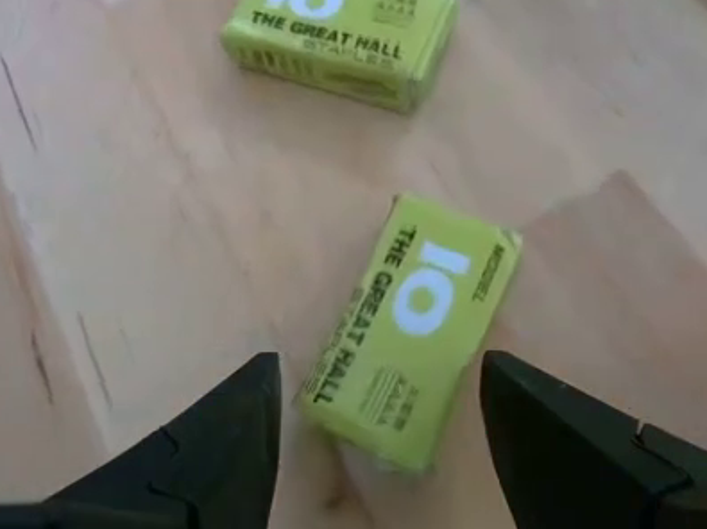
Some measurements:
distance gripper fingertips→the green staple box located at 410,333 (inches)? Number only.
0.4
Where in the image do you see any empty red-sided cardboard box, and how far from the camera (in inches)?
not in the image
